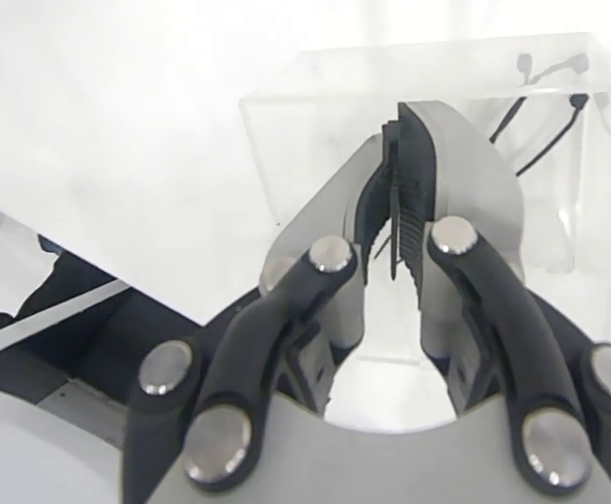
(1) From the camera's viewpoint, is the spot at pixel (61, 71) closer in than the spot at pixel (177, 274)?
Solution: Yes.
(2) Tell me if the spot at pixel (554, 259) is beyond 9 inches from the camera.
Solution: No.
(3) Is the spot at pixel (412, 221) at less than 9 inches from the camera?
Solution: Yes.
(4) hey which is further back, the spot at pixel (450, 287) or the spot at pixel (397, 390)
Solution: spot at pixel (397, 390)
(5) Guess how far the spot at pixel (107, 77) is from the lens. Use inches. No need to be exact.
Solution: 7
